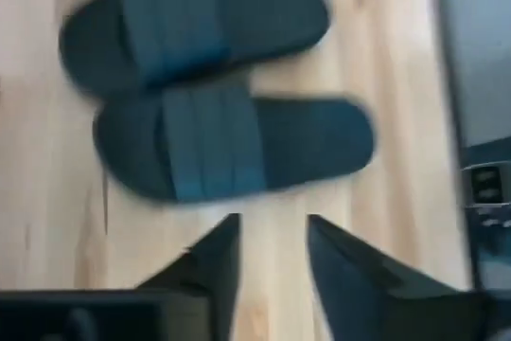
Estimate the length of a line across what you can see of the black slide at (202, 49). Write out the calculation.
Real size ≈ 21.1 cm
Opposite edges: (61, 49), (304, 49)
Size in pixels = 304 - 61 = 243 px
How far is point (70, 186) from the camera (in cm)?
24.0
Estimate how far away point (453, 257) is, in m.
0.33
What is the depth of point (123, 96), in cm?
24.1
